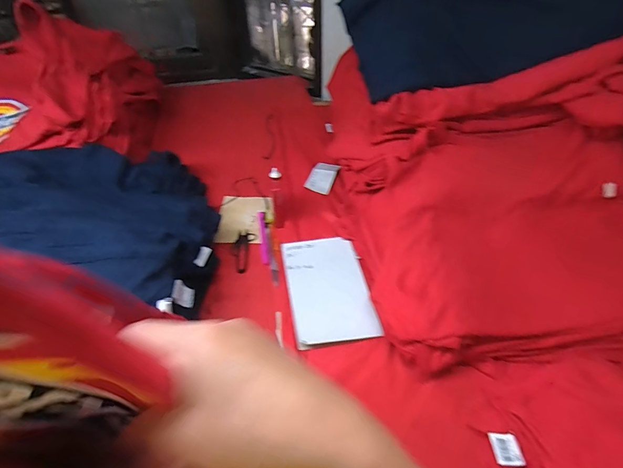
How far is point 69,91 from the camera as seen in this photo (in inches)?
25.56

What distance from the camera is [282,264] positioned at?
1.988ft

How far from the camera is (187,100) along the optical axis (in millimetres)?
969

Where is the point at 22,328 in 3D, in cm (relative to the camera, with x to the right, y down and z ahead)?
(-18.1, 5.9, 21.5)

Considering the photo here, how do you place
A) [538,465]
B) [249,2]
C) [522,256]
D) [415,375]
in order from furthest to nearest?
[249,2] → [522,256] → [415,375] → [538,465]

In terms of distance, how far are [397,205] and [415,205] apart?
0.028 meters

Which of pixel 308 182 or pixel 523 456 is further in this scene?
pixel 308 182

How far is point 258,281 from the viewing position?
0.590 m

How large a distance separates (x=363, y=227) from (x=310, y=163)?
26.7 cm

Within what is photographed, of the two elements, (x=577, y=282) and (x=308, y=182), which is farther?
(x=308, y=182)

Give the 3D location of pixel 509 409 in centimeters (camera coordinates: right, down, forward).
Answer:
(24.8, 21.9, 43.1)

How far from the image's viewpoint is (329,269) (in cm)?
59.6

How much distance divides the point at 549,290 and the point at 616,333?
0.092 metres

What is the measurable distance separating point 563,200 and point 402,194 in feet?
0.893

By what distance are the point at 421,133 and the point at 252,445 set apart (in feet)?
1.818

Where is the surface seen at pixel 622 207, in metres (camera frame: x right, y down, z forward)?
(0.517, -0.044, 0.571)

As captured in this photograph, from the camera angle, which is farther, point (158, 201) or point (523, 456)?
point (158, 201)

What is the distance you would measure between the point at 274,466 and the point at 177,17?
1513mm

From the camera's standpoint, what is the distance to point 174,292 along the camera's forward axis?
461mm

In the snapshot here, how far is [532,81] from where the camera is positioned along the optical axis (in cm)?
55.3

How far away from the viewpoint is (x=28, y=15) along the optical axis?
2.588 feet

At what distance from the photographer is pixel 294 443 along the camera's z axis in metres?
0.142

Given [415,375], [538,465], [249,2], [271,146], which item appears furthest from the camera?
[249,2]
